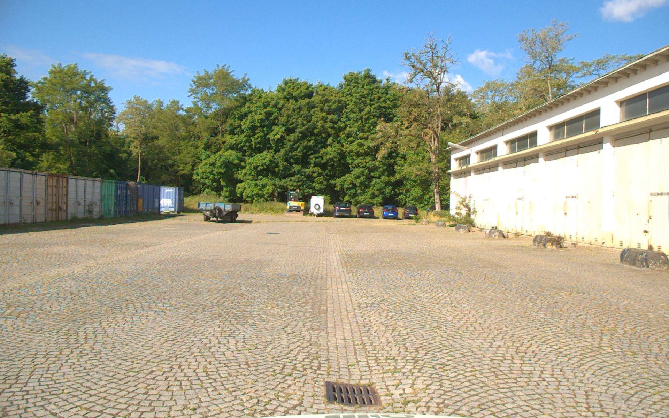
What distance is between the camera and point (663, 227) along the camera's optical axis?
16522 millimetres

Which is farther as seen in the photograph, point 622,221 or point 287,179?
point 287,179

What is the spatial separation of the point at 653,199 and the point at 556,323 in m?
12.0

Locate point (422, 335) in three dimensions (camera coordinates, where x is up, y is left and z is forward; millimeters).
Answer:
(-1466, -979, 6667)

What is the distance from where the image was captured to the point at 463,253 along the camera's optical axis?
1710cm

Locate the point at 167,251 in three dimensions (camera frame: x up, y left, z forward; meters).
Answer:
(-1.33, 5.26, 17.16)

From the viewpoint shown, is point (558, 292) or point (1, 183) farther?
point (1, 183)

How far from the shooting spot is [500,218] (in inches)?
1237

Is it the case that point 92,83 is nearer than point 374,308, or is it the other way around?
point 374,308

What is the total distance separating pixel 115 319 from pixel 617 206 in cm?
1719

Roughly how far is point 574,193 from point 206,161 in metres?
56.9

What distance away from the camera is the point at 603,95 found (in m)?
19.9

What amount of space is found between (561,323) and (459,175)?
3529 centimetres

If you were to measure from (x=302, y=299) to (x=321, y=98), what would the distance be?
6778 centimetres

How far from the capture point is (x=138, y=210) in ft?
143

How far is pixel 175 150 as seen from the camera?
77.1m

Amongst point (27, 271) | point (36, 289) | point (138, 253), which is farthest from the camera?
point (138, 253)

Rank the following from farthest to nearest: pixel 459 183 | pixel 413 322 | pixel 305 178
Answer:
1. pixel 305 178
2. pixel 459 183
3. pixel 413 322

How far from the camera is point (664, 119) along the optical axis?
1628 centimetres

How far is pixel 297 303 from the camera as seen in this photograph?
8.90 meters

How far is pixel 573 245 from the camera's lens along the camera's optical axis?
791 inches

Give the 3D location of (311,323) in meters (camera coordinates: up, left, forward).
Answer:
(-1.48, 0.38, 7.40)

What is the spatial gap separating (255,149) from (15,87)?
1137 inches
